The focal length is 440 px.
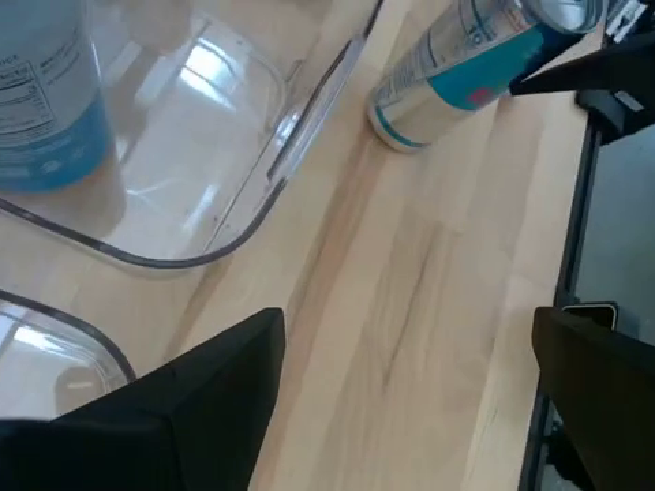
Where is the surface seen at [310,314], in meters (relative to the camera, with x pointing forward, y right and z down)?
(0.250, -0.009, 0.039)

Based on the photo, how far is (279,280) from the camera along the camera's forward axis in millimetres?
248

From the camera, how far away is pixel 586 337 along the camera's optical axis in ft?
0.263

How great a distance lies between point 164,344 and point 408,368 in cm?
13.7

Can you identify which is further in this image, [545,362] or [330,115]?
[330,115]

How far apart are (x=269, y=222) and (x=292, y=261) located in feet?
0.082

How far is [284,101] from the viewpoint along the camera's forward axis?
270 mm

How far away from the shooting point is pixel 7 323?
0.204 meters

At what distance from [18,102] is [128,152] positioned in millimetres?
93

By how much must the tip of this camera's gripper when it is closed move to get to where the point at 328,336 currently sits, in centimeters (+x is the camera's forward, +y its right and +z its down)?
(14.3, -2.0, 3.1)

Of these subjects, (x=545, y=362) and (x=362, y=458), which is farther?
(x=362, y=458)

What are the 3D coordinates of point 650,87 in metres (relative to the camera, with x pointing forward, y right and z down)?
(0.155, 0.122, -0.060)

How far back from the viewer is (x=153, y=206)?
0.234m

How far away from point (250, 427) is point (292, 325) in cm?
16.1

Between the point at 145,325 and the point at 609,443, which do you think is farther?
the point at 145,325

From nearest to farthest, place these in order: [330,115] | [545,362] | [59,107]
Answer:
[545,362] < [59,107] < [330,115]

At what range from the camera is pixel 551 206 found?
0.331m

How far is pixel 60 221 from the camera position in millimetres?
219

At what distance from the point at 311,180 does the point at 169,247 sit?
87mm

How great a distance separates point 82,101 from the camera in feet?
0.549

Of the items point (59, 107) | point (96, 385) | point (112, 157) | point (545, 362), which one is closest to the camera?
point (545, 362)

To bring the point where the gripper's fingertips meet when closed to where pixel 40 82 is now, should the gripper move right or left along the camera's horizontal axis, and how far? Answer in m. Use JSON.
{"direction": "left", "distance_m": 0.106}

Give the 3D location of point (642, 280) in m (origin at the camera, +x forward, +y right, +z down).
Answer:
(1.606, 1.231, 0.136)

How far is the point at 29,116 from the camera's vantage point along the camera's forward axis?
0.150m

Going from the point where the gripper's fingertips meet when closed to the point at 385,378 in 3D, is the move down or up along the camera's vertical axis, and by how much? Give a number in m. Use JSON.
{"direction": "down", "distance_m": 0.058}

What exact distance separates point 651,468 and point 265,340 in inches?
2.76

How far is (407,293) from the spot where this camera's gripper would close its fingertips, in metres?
0.167
